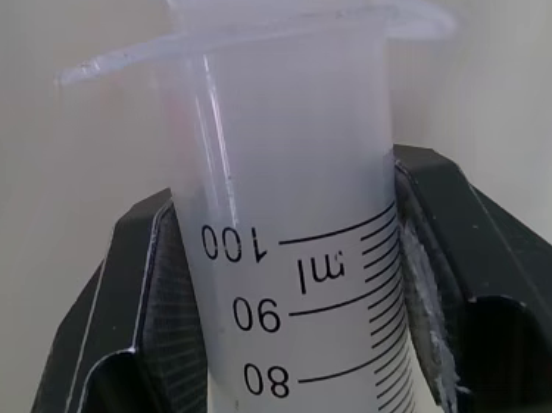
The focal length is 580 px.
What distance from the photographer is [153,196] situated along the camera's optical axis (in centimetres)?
8.7

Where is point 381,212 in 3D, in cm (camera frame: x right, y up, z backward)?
(1.4, -0.1, -8.2)

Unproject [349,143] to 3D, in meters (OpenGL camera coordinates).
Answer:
(0.009, 0.008, -0.076)

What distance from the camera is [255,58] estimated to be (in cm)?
7.1

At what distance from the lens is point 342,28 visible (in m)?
0.073

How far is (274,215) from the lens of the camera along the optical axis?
75 millimetres

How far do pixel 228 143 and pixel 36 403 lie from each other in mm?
37

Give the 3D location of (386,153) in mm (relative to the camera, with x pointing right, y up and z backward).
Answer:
(15, 7, -81)

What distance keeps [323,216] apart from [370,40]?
0.078 feet

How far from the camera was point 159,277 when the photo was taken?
7.1 cm

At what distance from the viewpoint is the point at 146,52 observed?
0.072 m

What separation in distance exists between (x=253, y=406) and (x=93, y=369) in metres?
0.031

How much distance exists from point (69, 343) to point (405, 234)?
4.6 cm

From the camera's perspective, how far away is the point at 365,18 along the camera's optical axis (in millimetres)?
74

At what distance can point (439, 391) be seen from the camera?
0.072 meters

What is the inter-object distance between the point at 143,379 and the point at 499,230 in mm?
44

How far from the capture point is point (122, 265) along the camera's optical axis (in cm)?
7.2
